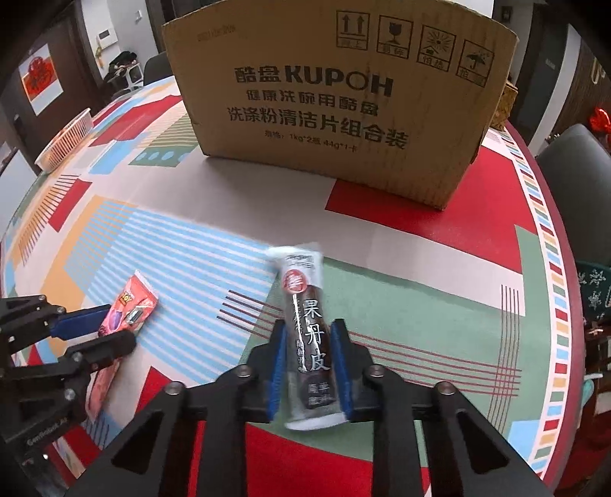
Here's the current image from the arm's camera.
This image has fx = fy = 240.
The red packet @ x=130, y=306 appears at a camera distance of 123 millimeters.
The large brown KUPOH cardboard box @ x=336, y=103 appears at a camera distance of 120 millimeters.
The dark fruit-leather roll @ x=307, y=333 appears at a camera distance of 113 millimeters.
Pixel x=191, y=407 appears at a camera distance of 63 millimeters.
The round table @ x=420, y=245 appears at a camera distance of 151 millimeters.
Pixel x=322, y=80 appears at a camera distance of 108 millimeters.
